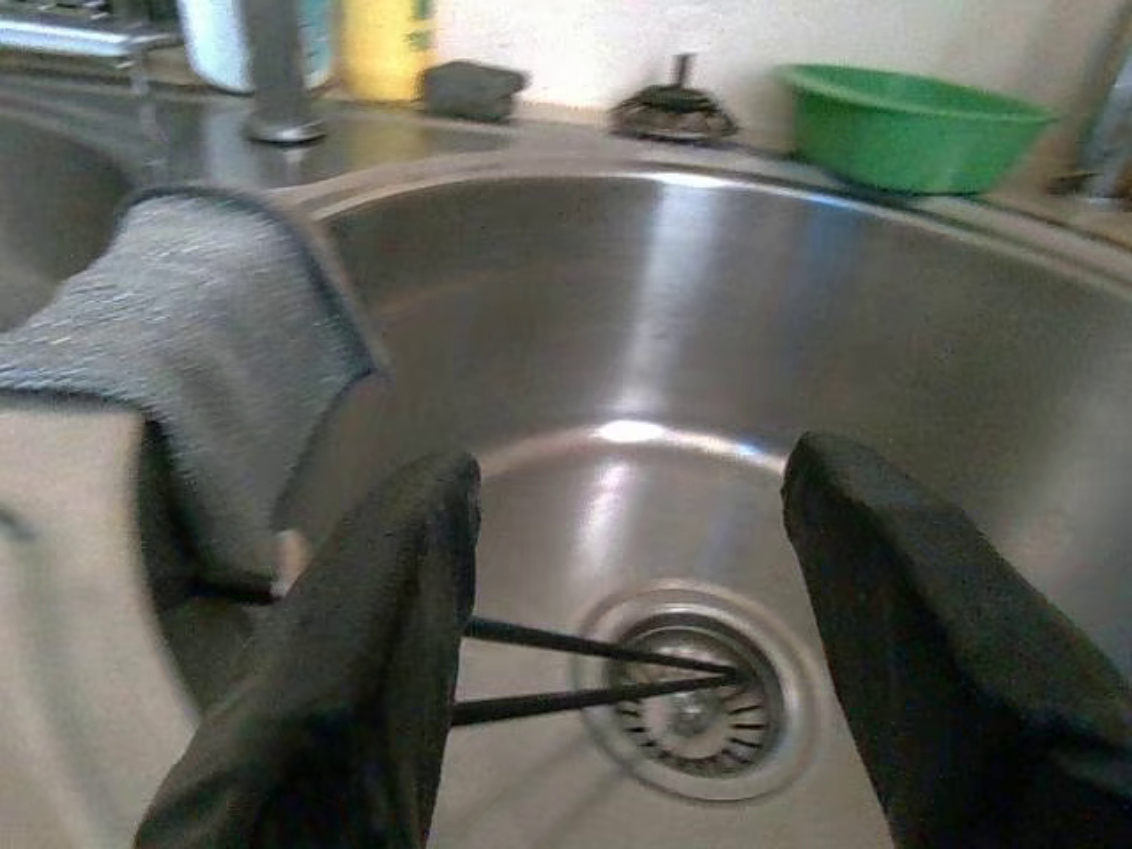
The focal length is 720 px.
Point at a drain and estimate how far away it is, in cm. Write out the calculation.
Position in the image: (726, 743)
Opposite edges: (697, 587), (702, 797)
Size in the image = √((702 − 697)² + (797 − 587)²) = 210 px
Actual size ≈ 10.4 cm
Depth = focal length × actual size ÷ size in the image = 720 × 10.4 ÷ 210 = 35.7 cm
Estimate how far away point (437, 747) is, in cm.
7.4
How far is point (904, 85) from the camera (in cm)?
44.3
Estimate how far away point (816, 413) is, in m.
0.402
